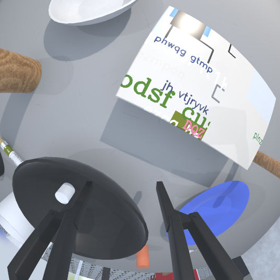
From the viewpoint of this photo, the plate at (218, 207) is 6.9 in away.
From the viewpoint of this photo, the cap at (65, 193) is 5.3 in away.
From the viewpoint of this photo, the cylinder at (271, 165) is 3.4 in away.
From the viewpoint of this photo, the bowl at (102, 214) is 6.7 in away.
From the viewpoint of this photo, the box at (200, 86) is 3.3 in away.
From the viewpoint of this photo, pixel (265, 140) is 5.9 in away.
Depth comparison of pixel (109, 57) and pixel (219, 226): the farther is pixel (219, 226).
